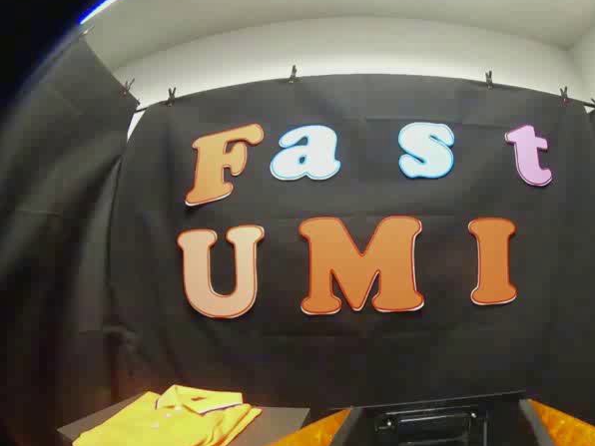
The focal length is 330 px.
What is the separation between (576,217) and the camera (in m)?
0.860

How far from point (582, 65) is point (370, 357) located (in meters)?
2.037

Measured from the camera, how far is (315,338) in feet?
3.085

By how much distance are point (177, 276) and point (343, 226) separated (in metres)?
0.630

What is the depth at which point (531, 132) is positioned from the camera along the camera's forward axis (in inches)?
40.51

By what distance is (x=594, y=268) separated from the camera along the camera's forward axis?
771mm

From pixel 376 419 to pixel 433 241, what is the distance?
65.3 centimetres

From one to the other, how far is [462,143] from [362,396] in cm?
106.2

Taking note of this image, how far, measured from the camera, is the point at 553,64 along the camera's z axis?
47.70 inches

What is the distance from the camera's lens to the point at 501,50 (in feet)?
4.190

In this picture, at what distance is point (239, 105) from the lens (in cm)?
130.2

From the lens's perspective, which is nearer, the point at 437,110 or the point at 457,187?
the point at 457,187

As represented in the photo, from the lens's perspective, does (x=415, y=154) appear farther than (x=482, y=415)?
Yes

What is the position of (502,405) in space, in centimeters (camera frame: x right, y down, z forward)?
(33.7, 37.4, 40.6)

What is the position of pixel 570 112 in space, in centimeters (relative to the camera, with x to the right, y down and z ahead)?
(112.9, -67.5, 103.9)

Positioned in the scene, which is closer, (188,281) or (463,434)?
(463,434)

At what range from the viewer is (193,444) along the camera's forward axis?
35.1 cm

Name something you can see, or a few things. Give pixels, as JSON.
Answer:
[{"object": "folded orange polo shirt", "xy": [166, 429]}]
